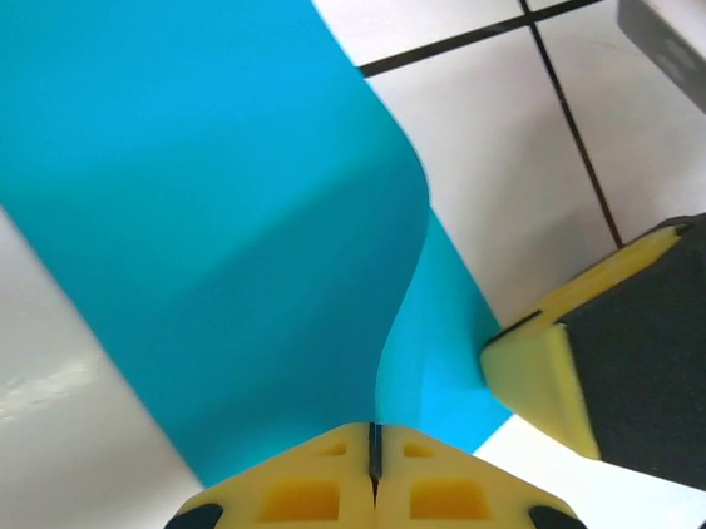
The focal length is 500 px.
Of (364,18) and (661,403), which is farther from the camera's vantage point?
(364,18)

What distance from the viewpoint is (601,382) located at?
0.11 m

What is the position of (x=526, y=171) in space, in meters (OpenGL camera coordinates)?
(0.058, 0.031, -0.165)

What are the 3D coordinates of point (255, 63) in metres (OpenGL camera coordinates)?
(-0.026, 0.054, -0.133)

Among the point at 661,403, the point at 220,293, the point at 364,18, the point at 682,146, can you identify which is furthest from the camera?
the point at 682,146

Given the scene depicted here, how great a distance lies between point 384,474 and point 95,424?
0.253 feet

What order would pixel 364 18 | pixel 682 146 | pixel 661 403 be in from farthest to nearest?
pixel 682 146, pixel 364 18, pixel 661 403

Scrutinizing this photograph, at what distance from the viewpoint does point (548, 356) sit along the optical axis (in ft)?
0.39

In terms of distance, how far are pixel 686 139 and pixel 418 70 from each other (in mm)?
124

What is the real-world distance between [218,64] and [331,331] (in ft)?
0.25

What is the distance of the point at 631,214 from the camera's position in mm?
181

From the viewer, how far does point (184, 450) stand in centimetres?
12.0

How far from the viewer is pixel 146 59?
0.12 m

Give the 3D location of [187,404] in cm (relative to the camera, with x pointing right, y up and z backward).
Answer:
(-4.0, -3.4, -12.1)

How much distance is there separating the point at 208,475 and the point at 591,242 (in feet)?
0.47

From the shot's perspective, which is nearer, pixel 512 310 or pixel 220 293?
pixel 220 293

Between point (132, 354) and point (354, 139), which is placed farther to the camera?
point (354, 139)

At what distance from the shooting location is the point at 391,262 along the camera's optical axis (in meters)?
0.14

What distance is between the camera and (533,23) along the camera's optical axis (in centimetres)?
17.1

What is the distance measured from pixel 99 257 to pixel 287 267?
0.146ft

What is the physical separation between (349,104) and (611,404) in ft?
0.34

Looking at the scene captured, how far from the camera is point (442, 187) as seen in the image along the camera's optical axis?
0.15 m

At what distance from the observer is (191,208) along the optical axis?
125mm
